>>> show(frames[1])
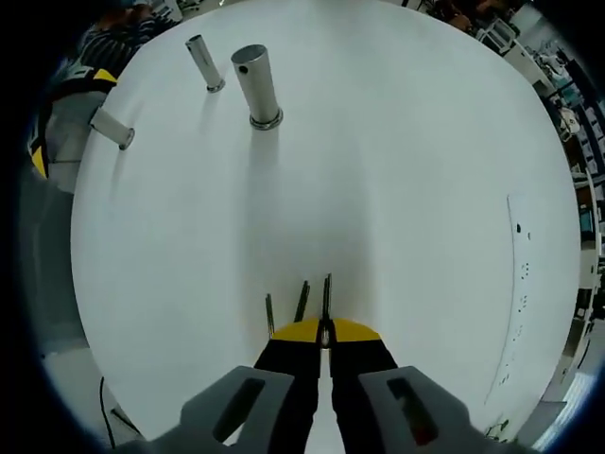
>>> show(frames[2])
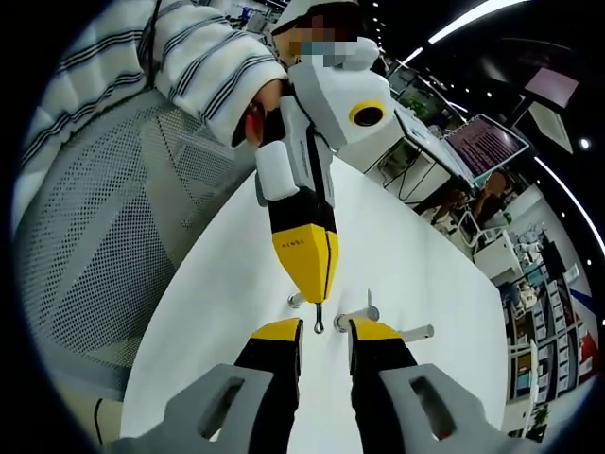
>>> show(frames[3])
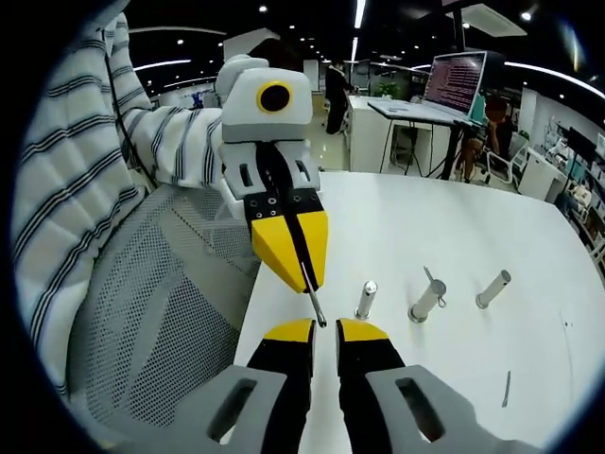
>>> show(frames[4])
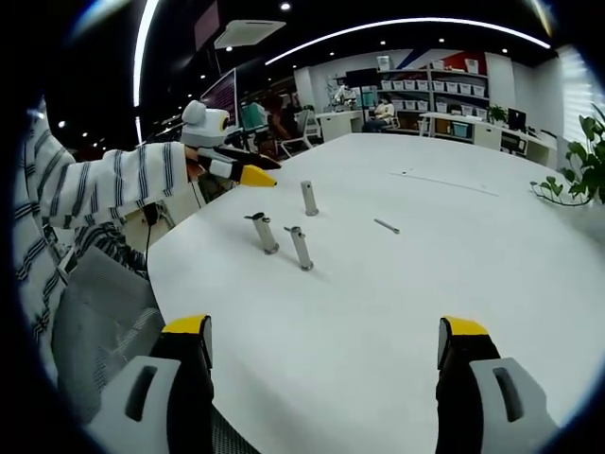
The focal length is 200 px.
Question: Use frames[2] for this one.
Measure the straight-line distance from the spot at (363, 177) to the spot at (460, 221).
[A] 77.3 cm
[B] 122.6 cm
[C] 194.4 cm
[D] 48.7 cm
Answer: C

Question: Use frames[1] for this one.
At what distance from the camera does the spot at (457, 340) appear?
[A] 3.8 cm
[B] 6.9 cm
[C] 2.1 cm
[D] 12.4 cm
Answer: D

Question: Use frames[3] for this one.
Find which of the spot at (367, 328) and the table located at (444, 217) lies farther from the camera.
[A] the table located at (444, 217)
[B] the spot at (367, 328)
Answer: A

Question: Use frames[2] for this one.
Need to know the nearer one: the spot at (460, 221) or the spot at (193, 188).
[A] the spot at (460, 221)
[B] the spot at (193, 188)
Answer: B

